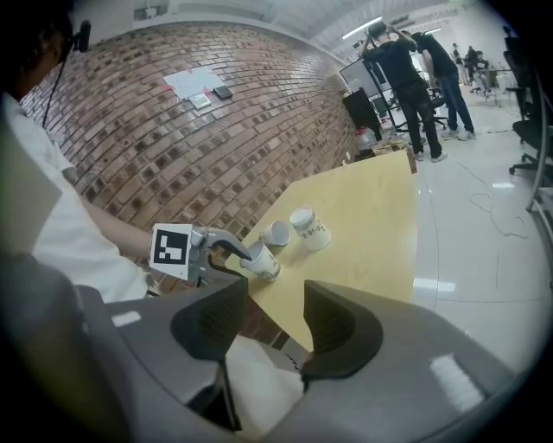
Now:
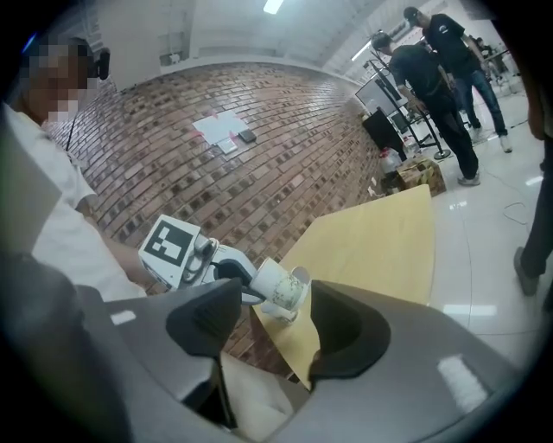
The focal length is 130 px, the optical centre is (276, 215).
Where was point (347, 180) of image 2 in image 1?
[323, 150]
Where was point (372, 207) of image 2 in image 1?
[350, 170]
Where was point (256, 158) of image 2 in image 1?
[230, 116]
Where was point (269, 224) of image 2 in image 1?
[243, 185]
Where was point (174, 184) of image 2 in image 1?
[138, 141]
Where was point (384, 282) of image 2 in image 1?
[368, 229]
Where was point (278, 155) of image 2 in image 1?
[255, 115]
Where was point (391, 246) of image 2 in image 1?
[372, 198]
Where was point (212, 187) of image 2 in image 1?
[181, 143]
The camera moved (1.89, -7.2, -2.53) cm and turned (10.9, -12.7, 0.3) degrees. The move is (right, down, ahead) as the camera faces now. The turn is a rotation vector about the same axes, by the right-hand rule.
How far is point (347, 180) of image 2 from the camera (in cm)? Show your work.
In image 1: (323, 150)
Lens distortion: too large to triangulate
Estimated depth ≈ 109.7 cm
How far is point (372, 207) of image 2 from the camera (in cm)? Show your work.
In image 1: (350, 170)
Lens distortion: too large to triangulate
Estimated depth ≈ 44.9 cm
